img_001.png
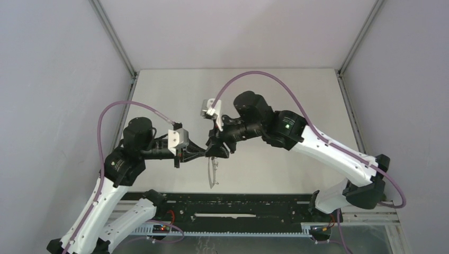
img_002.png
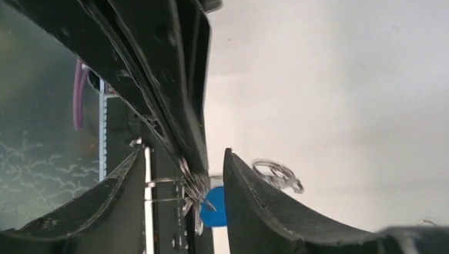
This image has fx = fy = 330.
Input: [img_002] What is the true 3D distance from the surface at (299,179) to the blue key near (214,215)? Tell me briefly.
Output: 31.6 cm or so.
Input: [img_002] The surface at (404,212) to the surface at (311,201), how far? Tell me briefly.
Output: Around 11.0 cm.
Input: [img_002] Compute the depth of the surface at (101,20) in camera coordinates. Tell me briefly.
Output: Looks like 10.7 cm.
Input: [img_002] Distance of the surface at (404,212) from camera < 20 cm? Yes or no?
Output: no
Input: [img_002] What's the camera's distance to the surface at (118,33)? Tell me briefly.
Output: 11.4 cm, roughly.
